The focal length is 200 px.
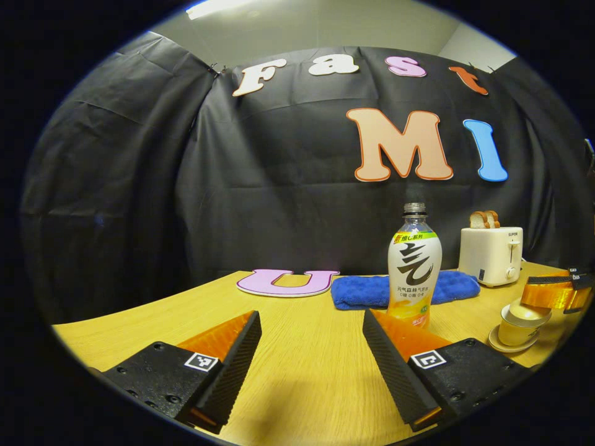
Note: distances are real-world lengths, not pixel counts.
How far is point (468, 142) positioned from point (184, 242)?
1.41 meters

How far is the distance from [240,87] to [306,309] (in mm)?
1312

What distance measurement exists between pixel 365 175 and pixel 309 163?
231mm

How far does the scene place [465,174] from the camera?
552mm

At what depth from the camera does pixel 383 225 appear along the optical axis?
0.69 metres

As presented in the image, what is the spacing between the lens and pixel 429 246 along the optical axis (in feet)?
0.67

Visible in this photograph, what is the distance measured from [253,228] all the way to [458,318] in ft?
2.66

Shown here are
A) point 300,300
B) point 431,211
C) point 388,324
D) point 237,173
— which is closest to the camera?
point 388,324

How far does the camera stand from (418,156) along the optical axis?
24.18 inches

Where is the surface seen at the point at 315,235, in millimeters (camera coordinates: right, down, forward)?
(69, 54, 777)

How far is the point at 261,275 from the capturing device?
2.350 ft

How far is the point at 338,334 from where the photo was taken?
0.925ft

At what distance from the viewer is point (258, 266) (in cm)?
85.8

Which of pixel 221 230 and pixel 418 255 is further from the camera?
pixel 221 230

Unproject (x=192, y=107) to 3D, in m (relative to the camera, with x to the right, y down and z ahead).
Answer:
(-0.622, -0.750, 0.842)

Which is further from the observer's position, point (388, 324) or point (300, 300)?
point (300, 300)

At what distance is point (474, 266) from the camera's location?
15.94 inches

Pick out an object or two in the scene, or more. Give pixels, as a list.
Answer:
- teacup [517,327]
